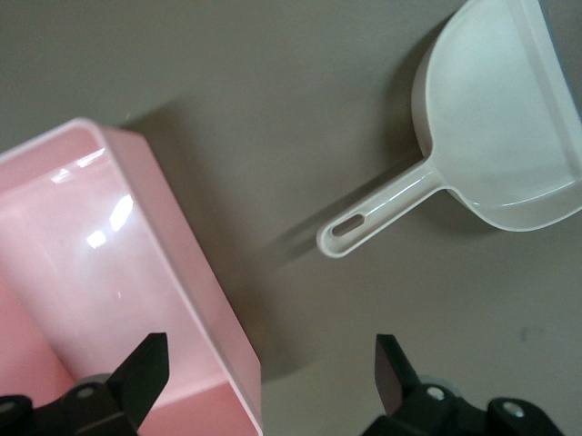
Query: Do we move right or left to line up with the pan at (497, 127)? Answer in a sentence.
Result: Relative to the gripper, the pan at (497, 127) is on the right.
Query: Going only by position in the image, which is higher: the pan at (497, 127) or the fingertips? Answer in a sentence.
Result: The pan at (497, 127) is higher in the image.
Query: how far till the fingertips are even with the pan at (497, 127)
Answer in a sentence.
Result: Along the gripper's pointing direction, the pan at (497, 127) lies ahead of the fingertips by 201 mm.
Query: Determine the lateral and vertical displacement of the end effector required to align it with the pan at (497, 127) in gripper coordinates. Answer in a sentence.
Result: Move the gripper 215 mm to the right and 140 mm up.
